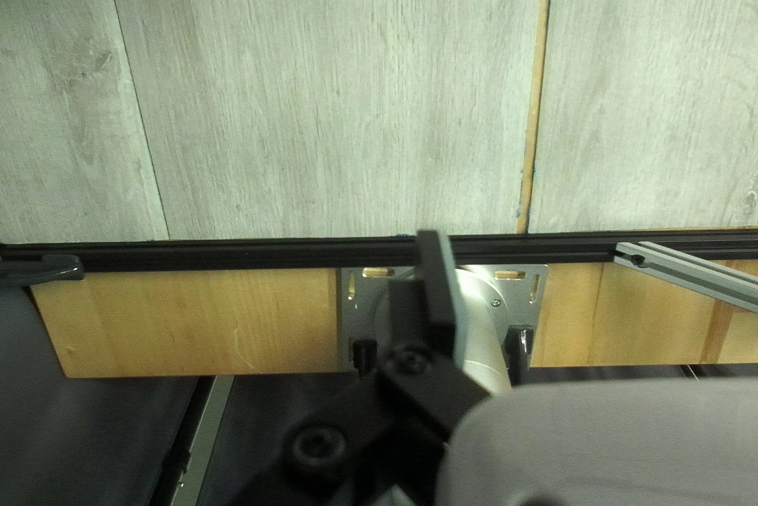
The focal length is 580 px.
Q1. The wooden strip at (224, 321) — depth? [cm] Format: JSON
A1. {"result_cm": 55.6}

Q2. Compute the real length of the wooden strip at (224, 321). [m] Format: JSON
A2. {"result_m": 0.284}

